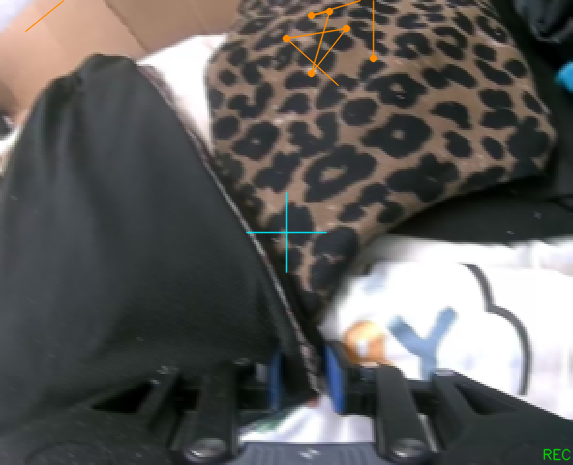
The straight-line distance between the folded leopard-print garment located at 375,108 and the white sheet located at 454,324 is 11 centimetres.
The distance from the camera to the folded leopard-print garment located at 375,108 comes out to 15 centimetres.
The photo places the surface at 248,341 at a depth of 13 centimetres.
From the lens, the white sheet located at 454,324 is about 14 centimetres away.
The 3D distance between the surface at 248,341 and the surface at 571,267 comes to 16 centimetres.
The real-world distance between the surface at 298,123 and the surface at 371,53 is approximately 6 centimetres.
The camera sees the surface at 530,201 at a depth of 14 centimetres.
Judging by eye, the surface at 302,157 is 17 centimetres from the camera.
